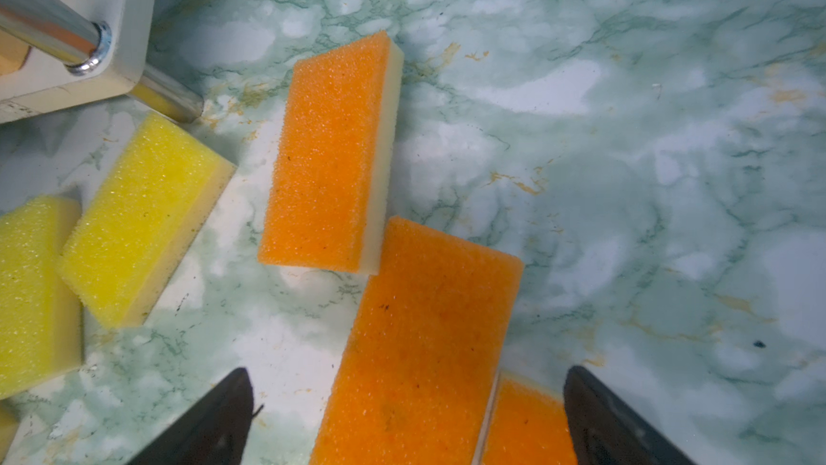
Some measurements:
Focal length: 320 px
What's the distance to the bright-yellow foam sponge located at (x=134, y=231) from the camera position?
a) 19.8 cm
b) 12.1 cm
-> a
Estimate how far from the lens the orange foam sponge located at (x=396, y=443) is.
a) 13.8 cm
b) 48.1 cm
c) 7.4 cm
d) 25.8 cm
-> a
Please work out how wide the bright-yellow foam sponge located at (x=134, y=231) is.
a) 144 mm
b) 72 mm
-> b
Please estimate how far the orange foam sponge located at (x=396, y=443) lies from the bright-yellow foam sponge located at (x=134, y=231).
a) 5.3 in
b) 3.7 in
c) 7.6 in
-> c
